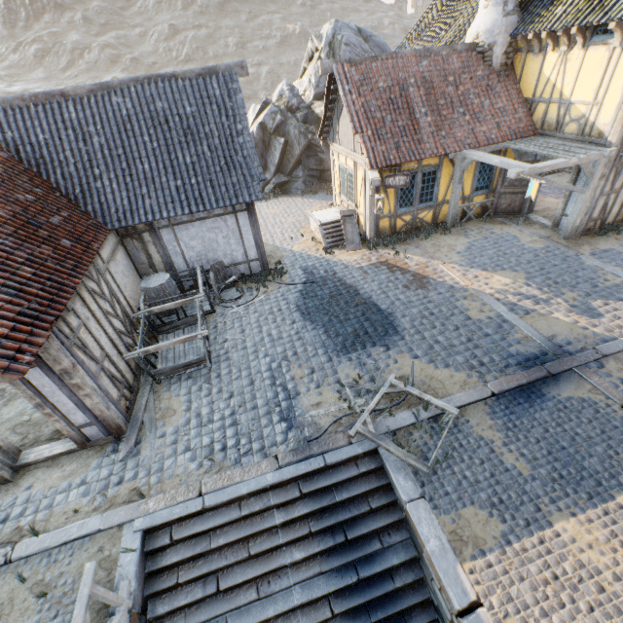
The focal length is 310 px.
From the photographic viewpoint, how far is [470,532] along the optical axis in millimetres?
4785

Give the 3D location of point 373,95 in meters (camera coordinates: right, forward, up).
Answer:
(2.08, 10.48, 7.25)

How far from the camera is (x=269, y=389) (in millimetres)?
7316

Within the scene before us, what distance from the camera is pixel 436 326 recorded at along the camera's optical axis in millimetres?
8344

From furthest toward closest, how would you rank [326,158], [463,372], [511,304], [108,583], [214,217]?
1. [326,158]
2. [214,217]
3. [511,304]
4. [463,372]
5. [108,583]

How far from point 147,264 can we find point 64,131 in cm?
395

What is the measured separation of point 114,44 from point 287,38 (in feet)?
103

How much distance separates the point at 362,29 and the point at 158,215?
1747 cm

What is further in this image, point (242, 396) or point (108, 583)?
point (242, 396)

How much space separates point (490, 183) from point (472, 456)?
11.0 m

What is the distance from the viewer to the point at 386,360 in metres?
7.61

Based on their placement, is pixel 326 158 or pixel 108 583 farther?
pixel 326 158

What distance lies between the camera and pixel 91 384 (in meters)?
5.98

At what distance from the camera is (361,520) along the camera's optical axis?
5676mm

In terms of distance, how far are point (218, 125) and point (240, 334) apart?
19.9 ft

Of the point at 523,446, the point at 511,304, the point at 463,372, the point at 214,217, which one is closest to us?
the point at 523,446

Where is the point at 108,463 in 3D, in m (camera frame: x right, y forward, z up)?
(-4.11, 6.31, -3.09)

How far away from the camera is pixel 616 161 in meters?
9.53

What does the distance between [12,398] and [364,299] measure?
9837mm

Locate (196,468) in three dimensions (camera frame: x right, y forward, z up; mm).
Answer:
(-2232, 6027, -3042)

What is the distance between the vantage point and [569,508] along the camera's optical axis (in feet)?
16.0

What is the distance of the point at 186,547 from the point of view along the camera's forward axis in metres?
5.32

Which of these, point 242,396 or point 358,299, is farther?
point 358,299
